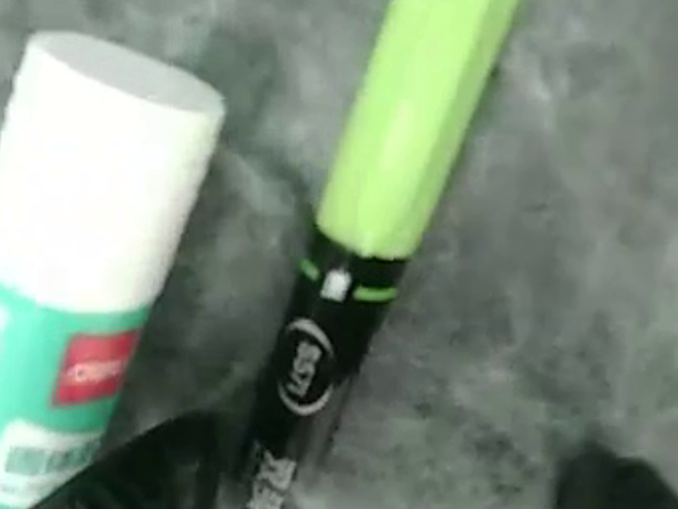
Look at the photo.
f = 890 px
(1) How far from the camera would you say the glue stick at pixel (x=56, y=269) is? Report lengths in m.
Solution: Roughly 0.092 meters
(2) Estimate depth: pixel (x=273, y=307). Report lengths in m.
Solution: Roughly 0.118 meters
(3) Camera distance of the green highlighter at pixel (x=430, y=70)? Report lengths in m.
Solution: Roughly 0.099 meters
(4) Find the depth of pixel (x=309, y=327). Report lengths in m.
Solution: Roughly 0.112 meters
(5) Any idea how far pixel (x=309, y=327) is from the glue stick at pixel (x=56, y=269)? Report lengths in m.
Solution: Roughly 0.033 meters
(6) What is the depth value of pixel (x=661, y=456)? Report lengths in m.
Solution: Roughly 0.122 meters
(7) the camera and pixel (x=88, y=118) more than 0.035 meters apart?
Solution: Yes
